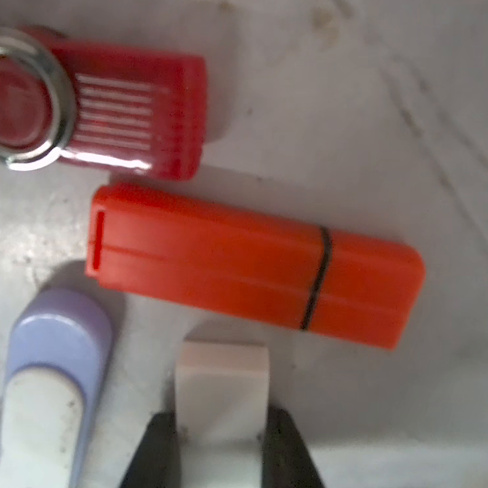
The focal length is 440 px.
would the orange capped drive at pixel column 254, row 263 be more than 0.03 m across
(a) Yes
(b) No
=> b
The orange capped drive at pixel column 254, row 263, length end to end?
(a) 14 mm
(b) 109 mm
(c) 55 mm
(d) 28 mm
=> c
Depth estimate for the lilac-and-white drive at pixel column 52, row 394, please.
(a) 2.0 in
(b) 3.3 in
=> b
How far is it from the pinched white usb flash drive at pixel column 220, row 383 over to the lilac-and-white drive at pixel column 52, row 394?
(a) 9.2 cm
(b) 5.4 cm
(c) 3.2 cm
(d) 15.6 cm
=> c
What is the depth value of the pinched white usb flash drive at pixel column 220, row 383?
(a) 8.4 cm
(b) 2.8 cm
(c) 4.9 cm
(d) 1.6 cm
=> a
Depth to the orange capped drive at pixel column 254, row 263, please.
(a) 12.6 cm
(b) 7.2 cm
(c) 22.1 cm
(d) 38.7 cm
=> b
